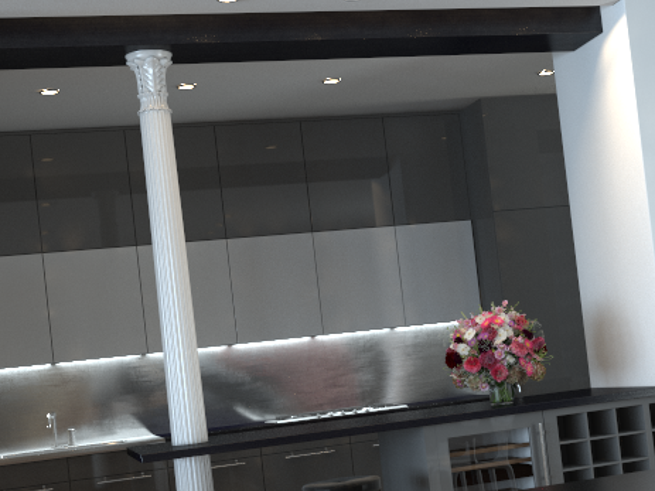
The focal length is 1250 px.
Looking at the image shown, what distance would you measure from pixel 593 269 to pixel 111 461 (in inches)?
127

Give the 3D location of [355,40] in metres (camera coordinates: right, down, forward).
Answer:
(0.15, -1.05, 6.56)

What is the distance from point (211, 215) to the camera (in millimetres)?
8690

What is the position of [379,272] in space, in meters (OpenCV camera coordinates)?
(0.37, 0.19, 8.90)

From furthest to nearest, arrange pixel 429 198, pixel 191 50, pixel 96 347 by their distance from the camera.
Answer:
pixel 429 198, pixel 96 347, pixel 191 50

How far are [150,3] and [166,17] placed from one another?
0.35 m

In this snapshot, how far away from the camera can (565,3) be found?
6.59m

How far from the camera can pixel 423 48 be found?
686 centimetres

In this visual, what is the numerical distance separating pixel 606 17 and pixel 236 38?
2014mm

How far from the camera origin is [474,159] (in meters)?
8.98

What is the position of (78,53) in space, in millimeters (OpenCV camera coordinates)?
(-1201, -931, 6340)

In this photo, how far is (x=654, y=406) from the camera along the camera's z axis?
21.9ft

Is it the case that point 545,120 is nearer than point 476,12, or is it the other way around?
point 476,12

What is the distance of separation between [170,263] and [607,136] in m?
2.49

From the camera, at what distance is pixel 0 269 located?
8357 mm

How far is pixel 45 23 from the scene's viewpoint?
6204 millimetres

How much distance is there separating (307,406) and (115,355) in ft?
4.78

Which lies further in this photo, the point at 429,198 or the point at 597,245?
the point at 429,198

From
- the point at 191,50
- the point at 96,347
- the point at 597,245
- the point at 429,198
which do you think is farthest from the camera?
the point at 429,198

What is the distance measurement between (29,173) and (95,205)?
0.46 metres

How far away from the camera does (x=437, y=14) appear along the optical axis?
21.8 feet

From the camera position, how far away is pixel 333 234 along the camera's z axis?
29.1 feet
